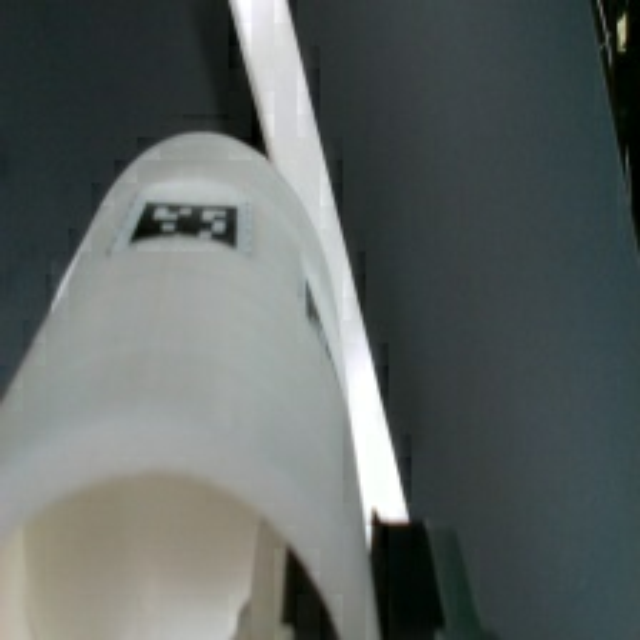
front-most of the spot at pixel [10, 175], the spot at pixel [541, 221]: the spot at pixel [10, 175]
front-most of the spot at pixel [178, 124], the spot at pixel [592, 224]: the spot at pixel [178, 124]
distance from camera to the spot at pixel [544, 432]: 25.3 cm
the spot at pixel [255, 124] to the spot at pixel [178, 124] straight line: 3.7 cm
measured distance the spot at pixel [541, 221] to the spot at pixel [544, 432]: 6.6 cm
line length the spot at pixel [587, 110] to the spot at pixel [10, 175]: 29.3 cm
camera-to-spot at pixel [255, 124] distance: 22.2 cm
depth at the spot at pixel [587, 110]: 25.0 cm
